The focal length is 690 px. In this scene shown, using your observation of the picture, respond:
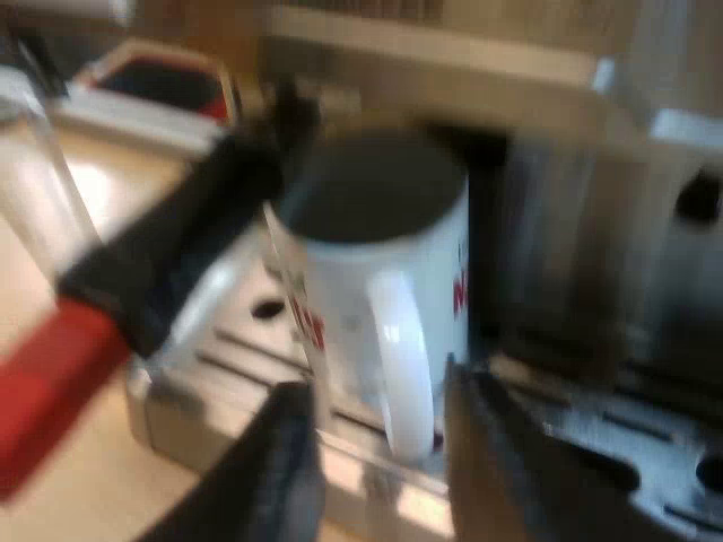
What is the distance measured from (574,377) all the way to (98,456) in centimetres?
25.0

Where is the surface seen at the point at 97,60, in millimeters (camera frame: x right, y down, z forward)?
(-257, -209, 653)

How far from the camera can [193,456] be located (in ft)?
1.12

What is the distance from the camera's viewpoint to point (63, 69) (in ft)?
2.10

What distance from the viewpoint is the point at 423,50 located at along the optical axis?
14.9 centimetres

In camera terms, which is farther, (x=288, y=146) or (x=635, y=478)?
(x=635, y=478)

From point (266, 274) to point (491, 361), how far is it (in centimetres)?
13.3

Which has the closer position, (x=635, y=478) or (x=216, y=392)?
(x=635, y=478)

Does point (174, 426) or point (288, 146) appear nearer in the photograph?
point (288, 146)

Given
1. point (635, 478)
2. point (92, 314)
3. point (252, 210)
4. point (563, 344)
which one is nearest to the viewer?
point (92, 314)

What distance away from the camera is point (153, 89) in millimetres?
606

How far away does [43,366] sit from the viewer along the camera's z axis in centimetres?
16.1

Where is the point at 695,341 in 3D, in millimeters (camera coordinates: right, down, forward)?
(144, 26, 310)

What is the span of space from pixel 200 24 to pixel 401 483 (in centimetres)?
19.1

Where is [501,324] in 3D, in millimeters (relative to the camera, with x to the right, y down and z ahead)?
(63, 20, 335)

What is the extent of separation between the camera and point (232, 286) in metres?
0.37

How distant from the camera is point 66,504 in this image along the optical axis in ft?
1.17

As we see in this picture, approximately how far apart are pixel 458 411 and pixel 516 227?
21.0 centimetres

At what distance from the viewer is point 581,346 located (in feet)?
1.05

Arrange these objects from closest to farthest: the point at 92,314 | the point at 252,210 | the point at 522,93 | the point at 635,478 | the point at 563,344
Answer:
the point at 522,93, the point at 92,314, the point at 252,210, the point at 635,478, the point at 563,344

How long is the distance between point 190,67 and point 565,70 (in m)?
0.55

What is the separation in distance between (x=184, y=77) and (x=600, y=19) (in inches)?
21.48

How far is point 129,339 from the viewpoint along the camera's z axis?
0.17 meters
